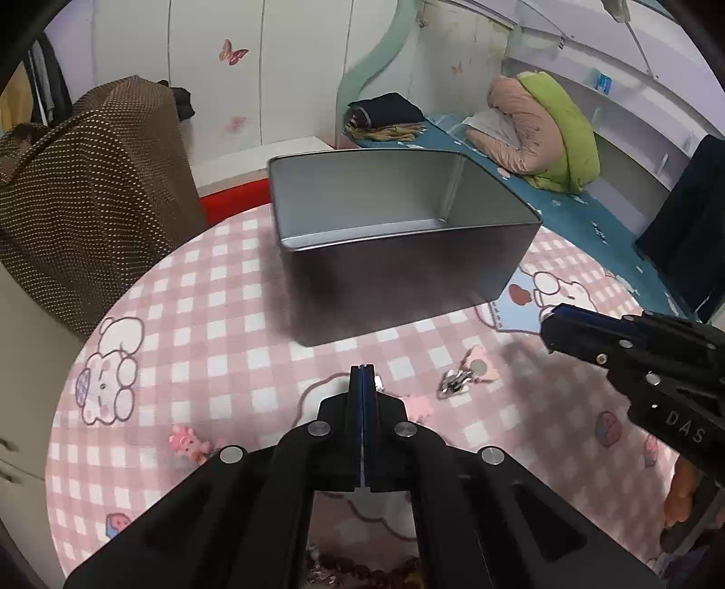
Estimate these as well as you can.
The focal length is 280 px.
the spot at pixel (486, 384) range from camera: 14.4 cm
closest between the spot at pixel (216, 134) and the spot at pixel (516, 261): The spot at pixel (516, 261)
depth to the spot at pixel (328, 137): 129.0 cm
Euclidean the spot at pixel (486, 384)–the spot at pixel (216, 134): 138.6 cm
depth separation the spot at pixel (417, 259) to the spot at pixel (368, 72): 92.9 cm
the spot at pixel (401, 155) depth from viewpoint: 17.4 cm
